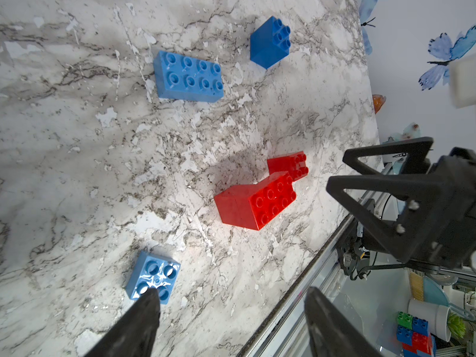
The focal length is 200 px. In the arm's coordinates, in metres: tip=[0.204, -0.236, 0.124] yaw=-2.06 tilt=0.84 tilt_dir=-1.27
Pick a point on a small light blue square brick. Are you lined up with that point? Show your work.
Small light blue square brick: at (154, 276)
Spot straight below the gripper: (156, 253)
Error right in the image: about -0.003 m
Error up in the image: about -0.018 m
Image right, in the arm's axes = (cos(yaw), sin(yaw)) = (cos(-2.06), sin(-2.06)) = (-0.470, -0.883)
Image up, in the arm's axes = (-sin(yaw), cos(yaw)) = (0.883, -0.470)
Move = error right * image right + error up * image up = -0.003 * (-0.470, -0.883) + (-0.018) * (0.883, -0.470) = (-0.014, 0.011) m
Target = tip + move = (0.204, -0.236) + (-0.014, 0.011) = (0.190, -0.225) m
Length of the move = sqrt((-0.014)^2 + 0.011^2) = 0.018 m
Lined up (within 0.02 m)? 0.018 < 0.02, so yes
